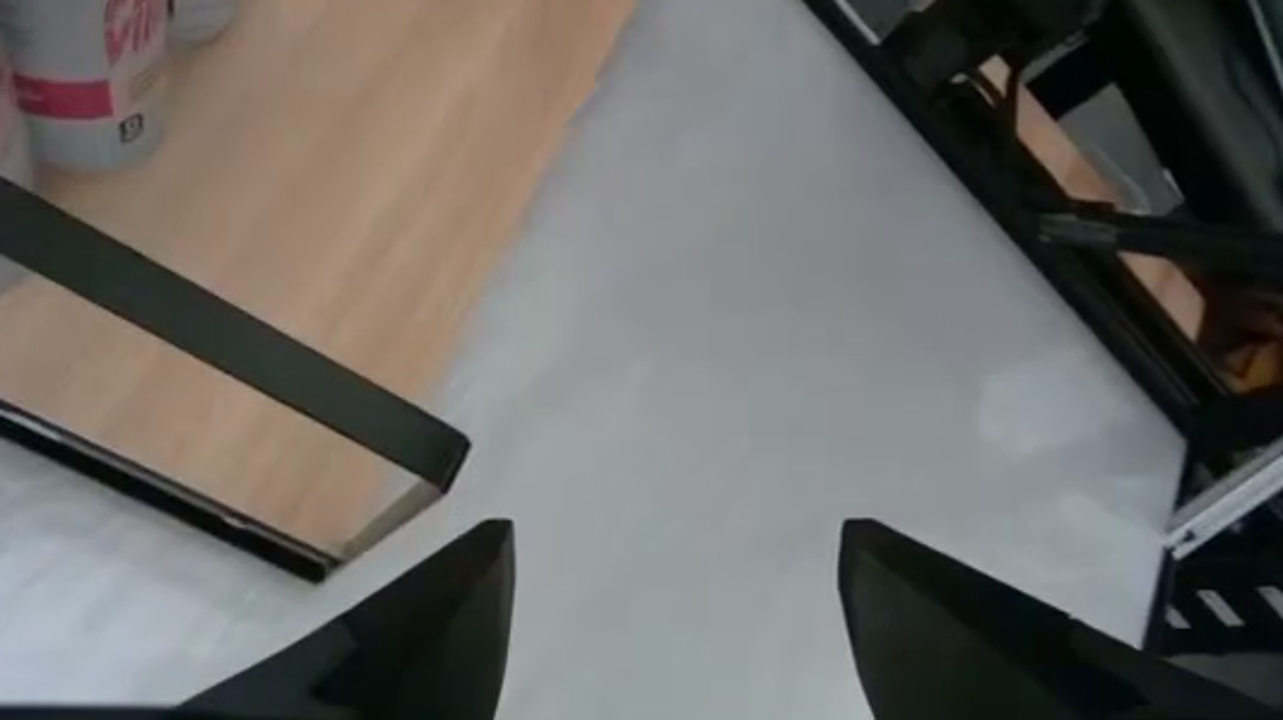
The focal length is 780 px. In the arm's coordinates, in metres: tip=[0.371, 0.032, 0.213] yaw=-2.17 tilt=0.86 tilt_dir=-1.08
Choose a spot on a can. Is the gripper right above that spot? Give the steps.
Can: at (83, 20)
Spot straight below the gripper: (353, 662)
Error right in the image ≈ -0.109 m
Error up in the image ≈ 0.142 m
Image right, in the arm's axes = (cos(yaw), sin(yaw)) = (cos(-2.17), sin(-2.17)) = (-0.564, -0.826)
Image up, in the arm's axes = (-sin(yaw), cos(yaw)) = (0.826, -0.564)
Move = error right · image right + error up · image up = -0.109 · (-0.564, -0.826) + 0.142 · (0.826, -0.564) = (0.179, 0.010) m
Target = tip + move = (0.371, 0.032) + (0.179, 0.010) = (0.550, 0.042) m
Distance to move = √(0.179² + 0.010²) = 0.179 m
Lined up (within 0.02 m)? 0.179 ≥ 0.02, so no
